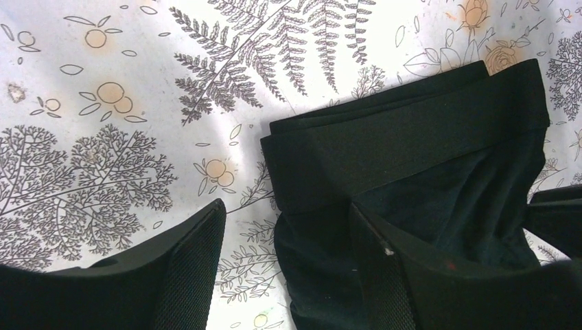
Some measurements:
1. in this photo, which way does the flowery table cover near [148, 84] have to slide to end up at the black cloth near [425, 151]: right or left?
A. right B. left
A.
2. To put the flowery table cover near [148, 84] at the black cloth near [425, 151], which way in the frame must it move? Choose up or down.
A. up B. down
B.
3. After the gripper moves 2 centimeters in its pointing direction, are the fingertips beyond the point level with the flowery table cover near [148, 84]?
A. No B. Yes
A.
